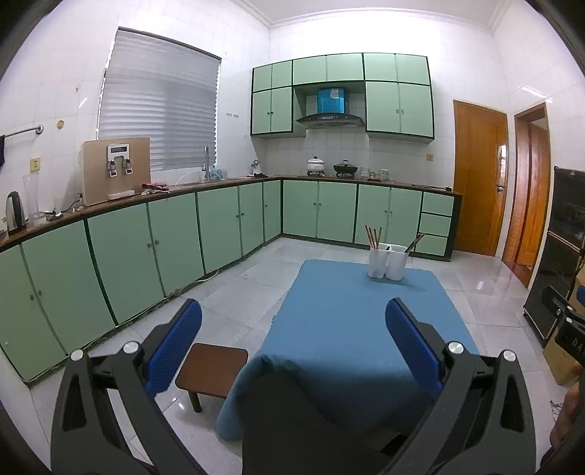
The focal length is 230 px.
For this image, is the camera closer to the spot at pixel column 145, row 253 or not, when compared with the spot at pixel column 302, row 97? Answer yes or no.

yes

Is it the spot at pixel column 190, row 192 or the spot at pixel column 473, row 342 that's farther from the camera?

the spot at pixel column 190, row 192

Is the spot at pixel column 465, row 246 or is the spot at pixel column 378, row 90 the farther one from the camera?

the spot at pixel column 465, row 246

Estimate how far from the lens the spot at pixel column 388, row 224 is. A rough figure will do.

~2.3 m

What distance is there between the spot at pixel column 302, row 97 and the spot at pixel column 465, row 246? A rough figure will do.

~3.0 m

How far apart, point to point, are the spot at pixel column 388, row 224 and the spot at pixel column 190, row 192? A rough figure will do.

~2.0 m

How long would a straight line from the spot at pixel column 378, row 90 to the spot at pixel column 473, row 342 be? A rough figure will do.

~2.5 m

